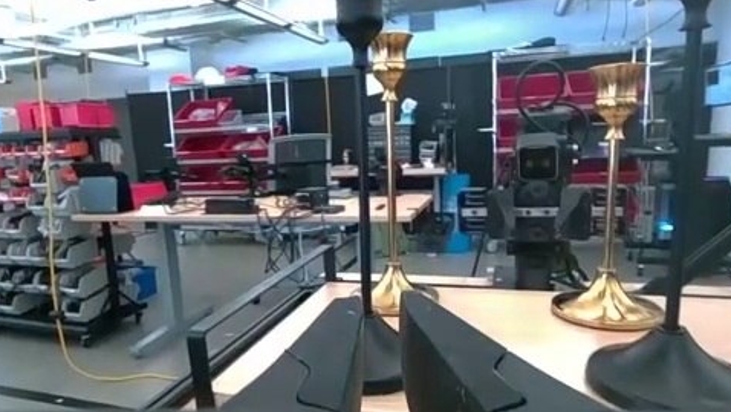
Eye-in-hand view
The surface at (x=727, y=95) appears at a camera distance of 3.416 m.
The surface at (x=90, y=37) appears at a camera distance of 5.036 m.
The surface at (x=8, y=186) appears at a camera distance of 2.851 m.
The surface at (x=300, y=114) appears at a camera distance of 5.201 m.
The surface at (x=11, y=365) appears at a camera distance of 2.516 m.
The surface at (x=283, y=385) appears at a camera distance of 0.064 m.
